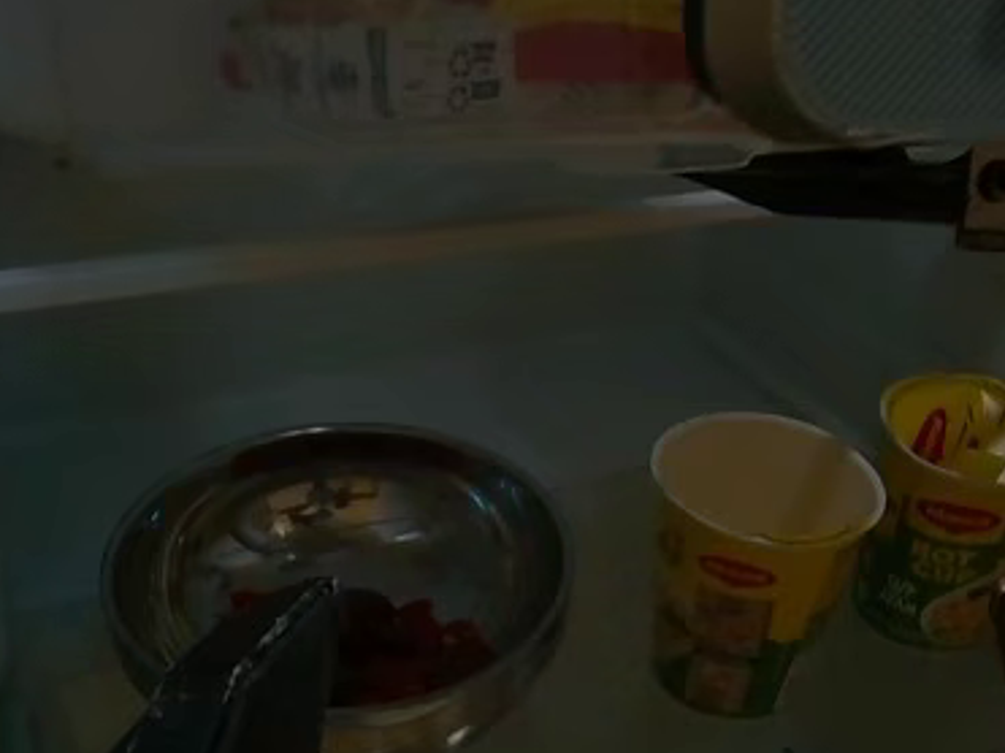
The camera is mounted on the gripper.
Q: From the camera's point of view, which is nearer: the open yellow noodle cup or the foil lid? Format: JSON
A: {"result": "open yellow noodle cup"}
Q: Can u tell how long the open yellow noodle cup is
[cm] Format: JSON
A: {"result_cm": 11.9}
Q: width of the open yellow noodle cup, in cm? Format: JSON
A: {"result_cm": 7.1}
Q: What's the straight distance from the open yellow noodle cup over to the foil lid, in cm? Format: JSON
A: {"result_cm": 14.1}
